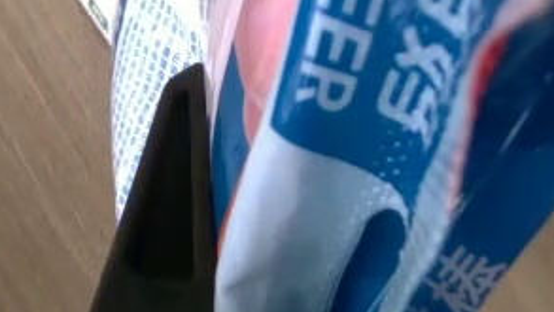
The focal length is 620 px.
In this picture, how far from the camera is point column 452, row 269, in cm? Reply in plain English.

Point column 452, row 269 is at a depth of 6.4 cm.

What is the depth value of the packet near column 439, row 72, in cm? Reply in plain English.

The packet near column 439, row 72 appears at a camera distance of 5.4 cm.

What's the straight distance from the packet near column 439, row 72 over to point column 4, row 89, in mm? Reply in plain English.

The estimated distance from point column 4, row 89 to the packet near column 439, row 72 is 292 mm.

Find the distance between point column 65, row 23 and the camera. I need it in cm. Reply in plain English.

Point column 65, row 23 sits 31.1 cm from the camera.

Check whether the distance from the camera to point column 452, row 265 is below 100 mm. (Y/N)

Y

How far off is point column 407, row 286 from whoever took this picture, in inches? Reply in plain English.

In camera coordinates, point column 407, row 286 has a depth of 2.6 in.

